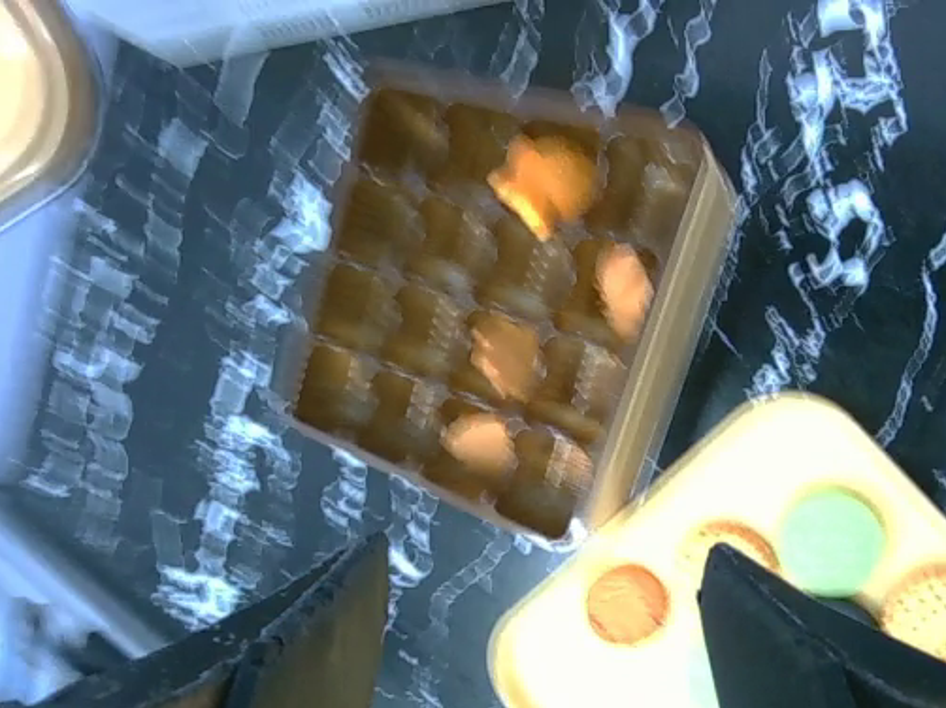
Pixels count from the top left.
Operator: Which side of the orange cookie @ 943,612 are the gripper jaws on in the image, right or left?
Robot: Left
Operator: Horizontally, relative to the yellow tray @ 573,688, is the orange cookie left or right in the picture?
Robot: Right
